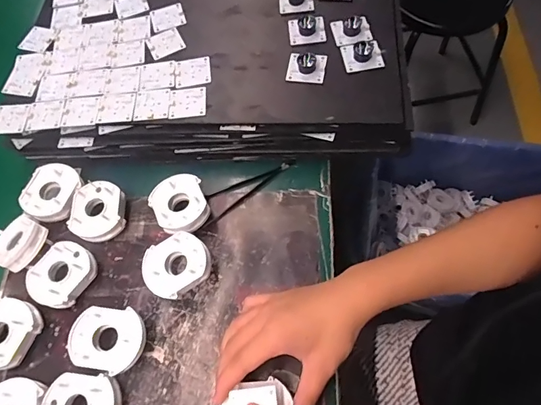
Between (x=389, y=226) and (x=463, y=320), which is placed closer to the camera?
(x=463, y=320)

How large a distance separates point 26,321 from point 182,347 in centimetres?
17.0

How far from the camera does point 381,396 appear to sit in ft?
1.850

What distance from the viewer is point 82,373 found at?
40.3 cm

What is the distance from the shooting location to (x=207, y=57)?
505mm

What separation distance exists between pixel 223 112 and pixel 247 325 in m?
0.237

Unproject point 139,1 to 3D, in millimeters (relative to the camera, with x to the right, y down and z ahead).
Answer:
(-182, -281, 564)

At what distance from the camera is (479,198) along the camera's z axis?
1.187m

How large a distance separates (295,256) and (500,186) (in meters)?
0.920

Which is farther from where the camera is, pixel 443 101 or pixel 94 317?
pixel 443 101

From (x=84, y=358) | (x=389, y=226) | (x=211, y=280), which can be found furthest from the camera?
(x=389, y=226)

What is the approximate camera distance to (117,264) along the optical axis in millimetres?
478

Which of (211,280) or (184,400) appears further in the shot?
(211,280)

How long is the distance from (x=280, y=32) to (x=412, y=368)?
48.6cm

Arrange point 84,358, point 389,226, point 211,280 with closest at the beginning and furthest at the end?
point 84,358
point 211,280
point 389,226

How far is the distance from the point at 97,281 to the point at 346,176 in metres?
0.615

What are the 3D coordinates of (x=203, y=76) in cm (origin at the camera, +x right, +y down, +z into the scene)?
(-8.1, -15.3, 49.3)

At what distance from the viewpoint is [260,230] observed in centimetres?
47.4

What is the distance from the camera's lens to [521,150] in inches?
39.49

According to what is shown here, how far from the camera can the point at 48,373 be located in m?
0.426

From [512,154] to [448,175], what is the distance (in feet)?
0.564

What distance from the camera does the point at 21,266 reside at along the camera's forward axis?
0.449 metres

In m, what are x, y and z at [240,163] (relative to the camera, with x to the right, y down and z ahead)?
(-0.039, -0.050, 0.520)
